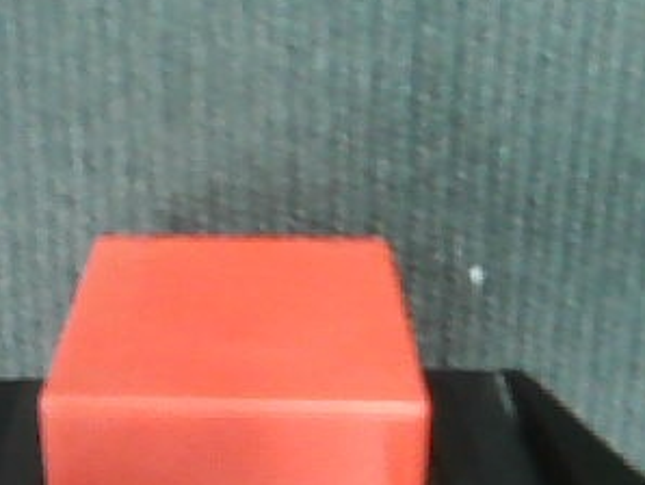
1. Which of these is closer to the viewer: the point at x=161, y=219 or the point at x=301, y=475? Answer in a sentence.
That would be the point at x=301, y=475.
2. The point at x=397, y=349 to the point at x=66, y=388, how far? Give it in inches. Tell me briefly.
Close to 1.2 in.
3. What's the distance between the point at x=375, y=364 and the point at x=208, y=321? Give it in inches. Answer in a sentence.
That's roughly 0.6 in.
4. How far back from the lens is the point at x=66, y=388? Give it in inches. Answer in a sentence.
It's roughly 3.6 in from the lens.
